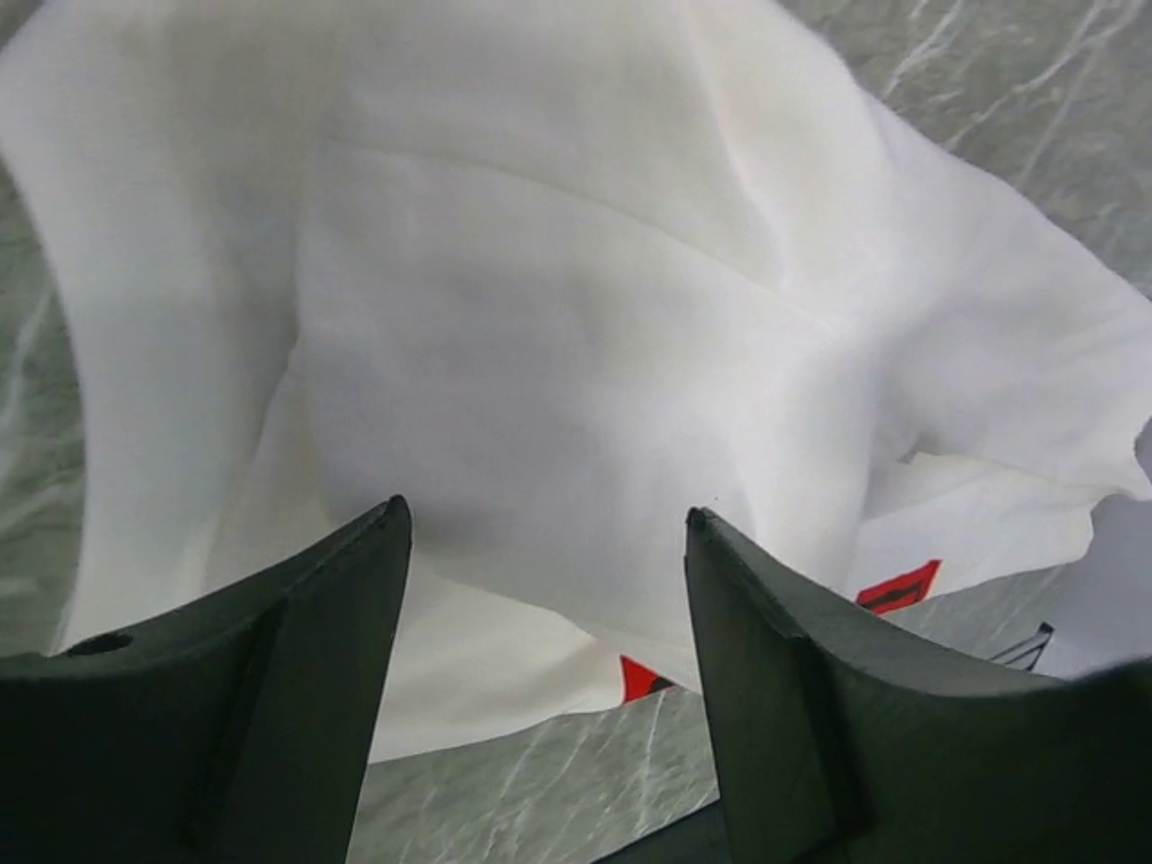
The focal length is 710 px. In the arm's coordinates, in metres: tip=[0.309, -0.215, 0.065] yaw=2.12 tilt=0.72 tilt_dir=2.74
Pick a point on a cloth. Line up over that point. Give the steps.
Cloth: pixel (566, 274)
Spot straight below the gripper: (446, 433)
Offset right in the image ≈ 0.037 m
Offset up in the image ≈ 0.036 m
Image right, in the arm's axes = (cos(yaw), sin(yaw)) = (cos(2.12), sin(2.12)) = (-0.522, 0.853)
Image up, in the arm's axes = (-sin(yaw), cos(yaw)) = (-0.853, -0.522)
Move = offset right * image right + offset up * image up = 0.037 * (-0.522, 0.853) + 0.036 * (-0.853, -0.522) = (-0.050, 0.013) m
New position = tip + move = (0.309, -0.215) + (-0.050, 0.013) = (0.259, -0.202) m
Distance to move = sqrt((-0.050)^2 + 0.013^2) = 0.052 m
Lined up before moving (within 0.02 m)? 0.052 >= 0.02, so no
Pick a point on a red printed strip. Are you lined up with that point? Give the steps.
Red printed strip: pixel (906, 589)
Spot straight below the gripper: (446, 433)
Offset right in the image ≈ 0.268 m
Offset up in the image ≈ -0.177 m
Image right, in the arm's axes = (cos(yaw), sin(yaw)) = (cos(2.12), sin(2.12)) = (-0.522, 0.853)
Image up, in the arm's axes = (-sin(yaw), cos(yaw)) = (-0.853, -0.522)
Move = offset right * image right + offset up * image up = 0.268 * (-0.522, 0.853) + (-0.177) * (-0.853, -0.522) = (0.011, 0.321) m
New position = tip + move = (0.309, -0.215) + (0.011, 0.321) = (0.320, 0.106) m
Distance to move = sqrt(0.011^2 + 0.321^2) = 0.321 m
Lined up (within 0.02 m)? 0.321 >= 0.02, so no
